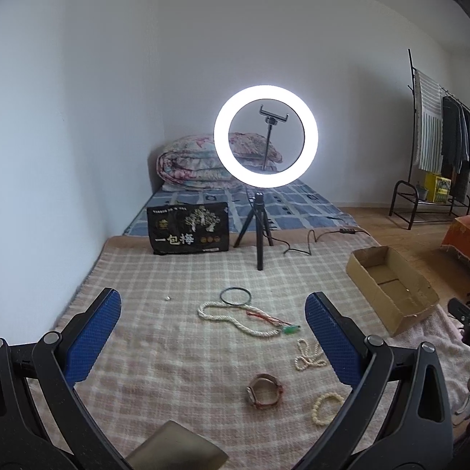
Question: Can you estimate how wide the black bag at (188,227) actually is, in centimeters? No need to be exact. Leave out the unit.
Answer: 15

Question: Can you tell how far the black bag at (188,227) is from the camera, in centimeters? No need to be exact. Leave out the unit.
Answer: 64

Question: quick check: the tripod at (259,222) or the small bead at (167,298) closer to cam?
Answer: small bead

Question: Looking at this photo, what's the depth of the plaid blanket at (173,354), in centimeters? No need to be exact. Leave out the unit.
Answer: 35

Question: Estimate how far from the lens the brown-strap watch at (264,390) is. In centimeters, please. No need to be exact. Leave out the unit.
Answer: 28

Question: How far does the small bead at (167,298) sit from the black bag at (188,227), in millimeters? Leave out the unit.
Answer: 226

